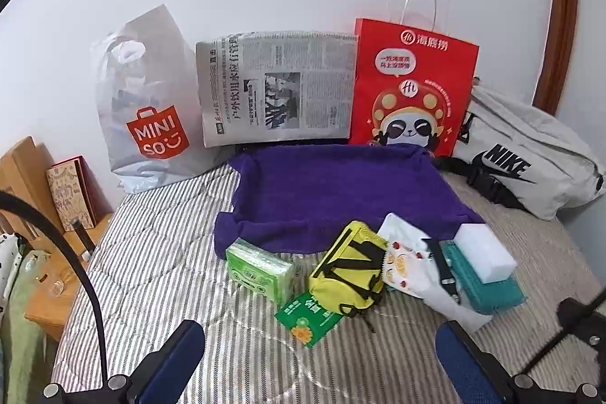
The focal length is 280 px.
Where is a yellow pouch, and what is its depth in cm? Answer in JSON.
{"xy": [350, 269], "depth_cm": 29.7}
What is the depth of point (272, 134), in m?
0.456
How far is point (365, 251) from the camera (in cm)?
29.8
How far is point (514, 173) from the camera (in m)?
0.431
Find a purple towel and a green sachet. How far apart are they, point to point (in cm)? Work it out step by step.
Purple towel: pixel (338, 192), depth ~ 43.8 cm
Green sachet: pixel (309, 320), depth ~ 28.4 cm
Offset in the image plane ~ 16.8 cm
Depth offset = 43.8 - 28.4 = 15.4 cm
Distance = sqrt(offset in the image plane**2 + depth offset**2) = sqrt(16.8**2 + 15.4**2) = 22.8 cm
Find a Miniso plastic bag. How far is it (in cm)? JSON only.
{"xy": [145, 110], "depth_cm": 30.8}
